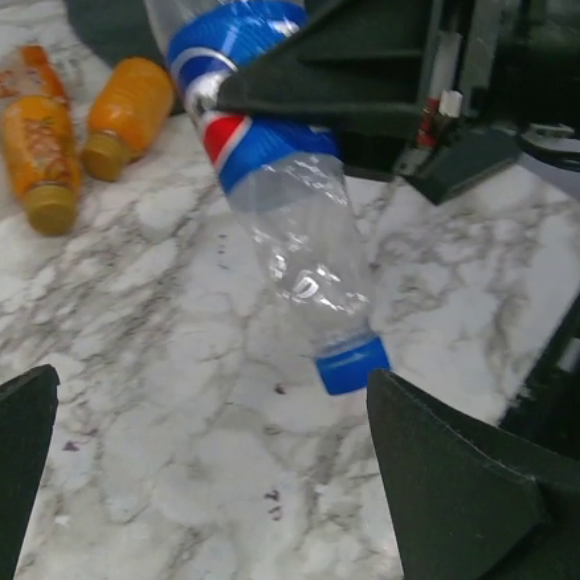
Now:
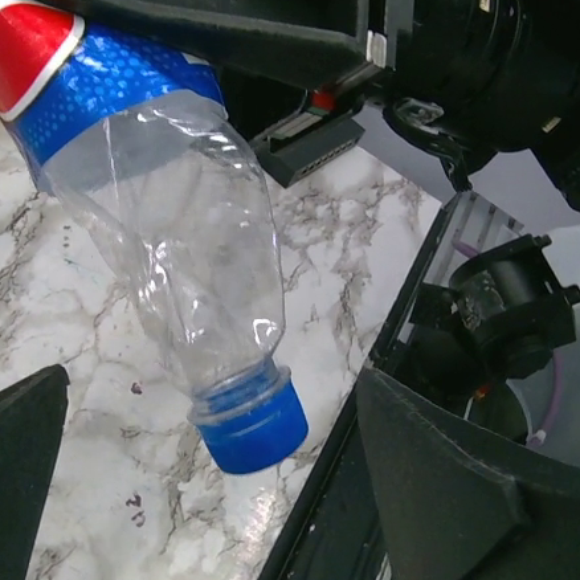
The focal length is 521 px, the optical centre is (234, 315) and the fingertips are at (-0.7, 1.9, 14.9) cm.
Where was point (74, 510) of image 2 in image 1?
[216, 495]
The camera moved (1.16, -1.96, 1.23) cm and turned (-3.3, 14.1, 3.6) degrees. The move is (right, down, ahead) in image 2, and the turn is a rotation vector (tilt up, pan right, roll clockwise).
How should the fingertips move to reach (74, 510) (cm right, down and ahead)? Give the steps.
In image 1: (216, 495)
Lens distortion: small
Corrected for the turn = (216, 495) rotated by (3.3, -14.1, -3.6) degrees = (96, 473)
Parallax in y = 473 − 510 = -37 px
Pixels from centre = 473 − 315 = 158 px
Depth = (focal length × move down − pixels from centre × move ahead) / parallax = (521 × (-1.96) − 158 × 1.23) / (-37) = (-1021.16 − 194.34) / (-37) = -1215.5 / (-37) = 32.9 cm
Right of the camera ≈ -10.2 cm
Down from the camera ≈ 12.5 cm
Offset = (right, down, depth) − fingertips = (-10.2, 12.5, 32.9) − (-0.7, 1.9, 14.9) = (-9.5, 10.6, 18.0) cm
Would closing now pinch that exact spot? no
